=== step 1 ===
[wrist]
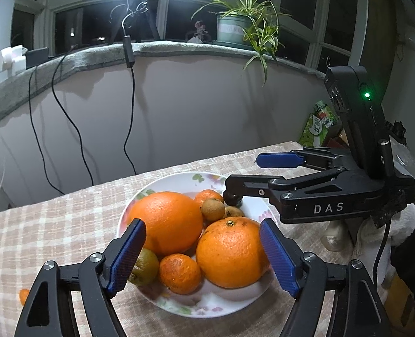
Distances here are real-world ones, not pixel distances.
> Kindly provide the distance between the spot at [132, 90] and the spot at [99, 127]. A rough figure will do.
11 cm
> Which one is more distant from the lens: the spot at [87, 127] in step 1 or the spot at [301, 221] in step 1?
the spot at [87, 127] in step 1
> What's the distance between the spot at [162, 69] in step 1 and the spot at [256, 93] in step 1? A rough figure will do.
30 cm
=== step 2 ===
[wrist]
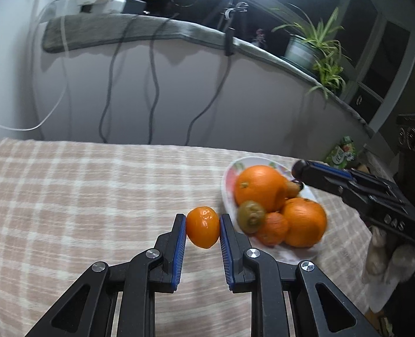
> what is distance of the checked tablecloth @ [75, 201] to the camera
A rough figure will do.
17 cm
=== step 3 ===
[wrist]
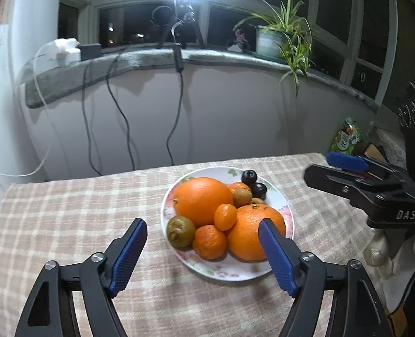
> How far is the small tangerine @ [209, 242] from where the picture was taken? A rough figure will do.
17 cm
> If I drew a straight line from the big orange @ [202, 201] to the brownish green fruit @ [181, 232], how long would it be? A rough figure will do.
4 cm
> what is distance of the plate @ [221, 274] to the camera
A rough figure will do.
16 cm
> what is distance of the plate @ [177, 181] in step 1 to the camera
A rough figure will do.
23 cm
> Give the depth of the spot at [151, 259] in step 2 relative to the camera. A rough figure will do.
7 cm
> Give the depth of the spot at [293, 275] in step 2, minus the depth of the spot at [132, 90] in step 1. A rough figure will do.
-28 cm
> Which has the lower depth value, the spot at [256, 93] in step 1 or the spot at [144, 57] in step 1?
the spot at [144, 57] in step 1
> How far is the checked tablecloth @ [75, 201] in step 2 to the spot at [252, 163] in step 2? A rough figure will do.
26 cm
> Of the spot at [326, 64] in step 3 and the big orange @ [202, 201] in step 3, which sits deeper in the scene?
the spot at [326, 64] in step 3
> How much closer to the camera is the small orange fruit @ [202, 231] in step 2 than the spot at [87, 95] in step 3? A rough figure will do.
23 cm
